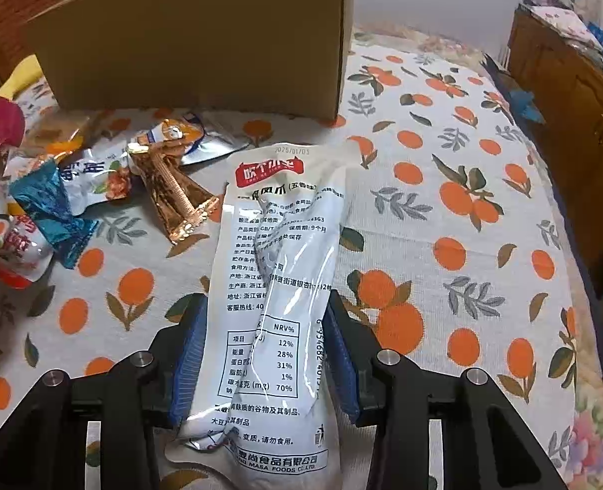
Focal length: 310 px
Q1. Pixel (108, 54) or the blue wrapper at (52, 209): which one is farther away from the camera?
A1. Pixel (108, 54).

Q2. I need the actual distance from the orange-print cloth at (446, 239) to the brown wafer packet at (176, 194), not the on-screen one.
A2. 6.1 inches.

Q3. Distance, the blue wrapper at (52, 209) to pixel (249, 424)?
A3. 6.0 inches.

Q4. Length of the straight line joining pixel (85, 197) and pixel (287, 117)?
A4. 6.3 inches.

